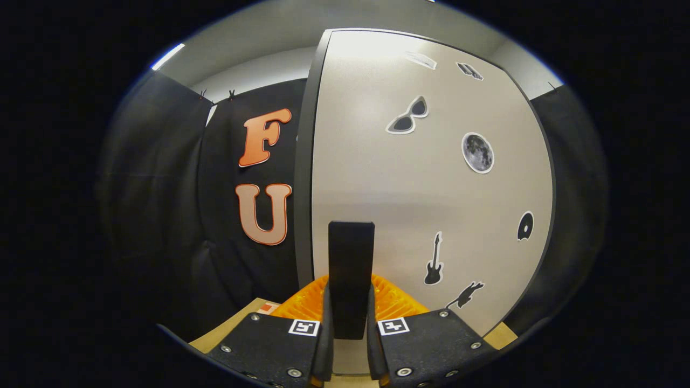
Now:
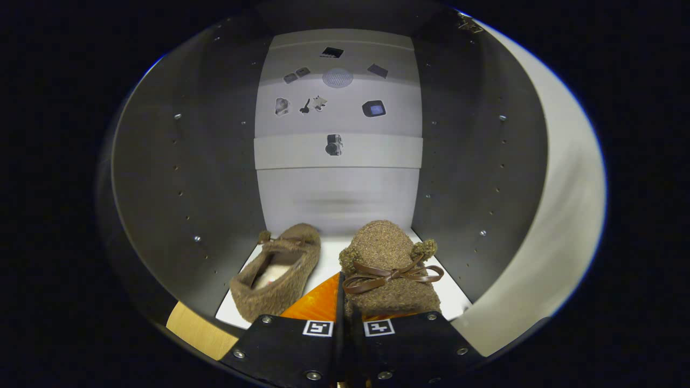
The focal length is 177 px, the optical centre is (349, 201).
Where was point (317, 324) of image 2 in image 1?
on the gripper
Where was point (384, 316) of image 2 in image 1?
on the gripper
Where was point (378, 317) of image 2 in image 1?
on the gripper
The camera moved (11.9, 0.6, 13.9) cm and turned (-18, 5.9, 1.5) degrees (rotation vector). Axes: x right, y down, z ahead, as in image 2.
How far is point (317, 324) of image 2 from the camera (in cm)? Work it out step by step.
In image 1: it moves with the camera, so can't triangulate
Depth: about 6.2 cm
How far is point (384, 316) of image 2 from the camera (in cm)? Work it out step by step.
In image 1: it moves with the camera, so can't triangulate
Depth: about 7.9 cm
